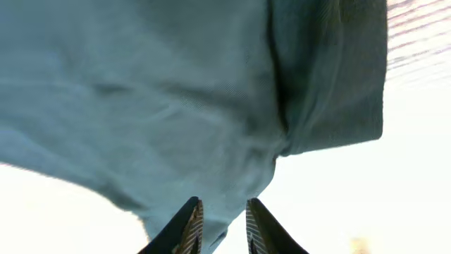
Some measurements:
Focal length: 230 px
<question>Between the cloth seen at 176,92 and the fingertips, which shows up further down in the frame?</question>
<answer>The fingertips</answer>
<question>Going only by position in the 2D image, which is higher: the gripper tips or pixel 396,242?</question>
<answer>The gripper tips</answer>
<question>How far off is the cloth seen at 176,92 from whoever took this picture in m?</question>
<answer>Roughly 0.191 metres</answer>
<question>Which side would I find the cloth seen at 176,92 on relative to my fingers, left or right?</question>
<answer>Left</answer>
